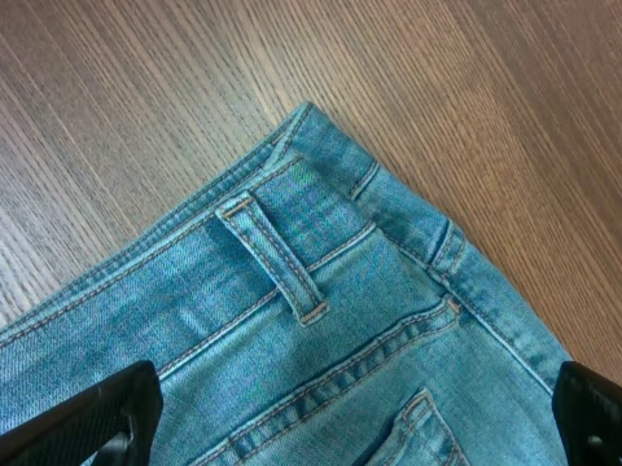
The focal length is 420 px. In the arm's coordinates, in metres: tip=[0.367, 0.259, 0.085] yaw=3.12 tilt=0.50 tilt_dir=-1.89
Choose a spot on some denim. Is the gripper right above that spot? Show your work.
Denim: pixel (347, 344)
Going straight down, the gripper lands at: (326, 315)
Error right in the picture: about 0.009 m
Error up in the picture: about -0.013 m
Picture right, in the arm's axes = (cos(yaw), sin(yaw)) = (cos(3.12), sin(3.12)) = (-1.000, 0.022)
Picture up, in the arm's axes = (-sin(yaw), cos(yaw)) = (-0.022, -1.000)
Move = error right * picture right + error up * picture up = 0.009 * (-1.000, 0.022) + (-0.013) * (-0.022, -1.000) = (-0.009, 0.013) m
Goal = tip + move = (0.367, 0.259) + (-0.009, 0.013) = (0.358, 0.272) m
Distance to move = sqrt((-0.009)^2 + 0.013^2) = 0.016 m
Lined up (within 0.02 m)? 0.016 < 0.02, so yes
